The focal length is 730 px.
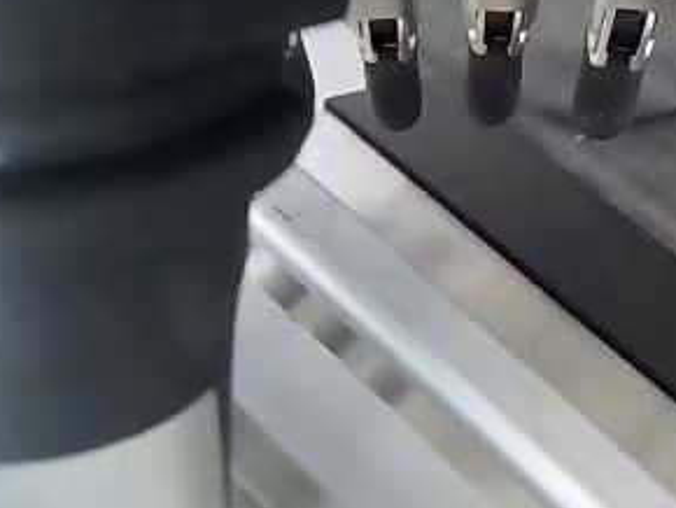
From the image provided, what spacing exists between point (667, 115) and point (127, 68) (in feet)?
1.74

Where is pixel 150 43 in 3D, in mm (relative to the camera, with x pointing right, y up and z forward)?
(-14, 16, 56)

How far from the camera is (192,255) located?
7.0 centimetres

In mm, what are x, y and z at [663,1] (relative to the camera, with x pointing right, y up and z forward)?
(63, 49, 133)

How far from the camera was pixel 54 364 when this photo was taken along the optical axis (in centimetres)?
6.9

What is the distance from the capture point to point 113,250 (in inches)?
2.50

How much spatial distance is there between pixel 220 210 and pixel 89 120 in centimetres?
1.5

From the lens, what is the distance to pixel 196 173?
66mm

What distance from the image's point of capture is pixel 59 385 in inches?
2.79

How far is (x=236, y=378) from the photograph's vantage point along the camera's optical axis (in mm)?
230

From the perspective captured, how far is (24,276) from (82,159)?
1.0cm

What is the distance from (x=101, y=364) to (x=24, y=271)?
1.4 centimetres

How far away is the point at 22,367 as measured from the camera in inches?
2.68

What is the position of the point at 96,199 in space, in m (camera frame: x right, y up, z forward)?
(-0.019, 0.004, 0.060)

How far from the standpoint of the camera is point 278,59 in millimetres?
69

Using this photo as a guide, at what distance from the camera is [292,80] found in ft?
0.24
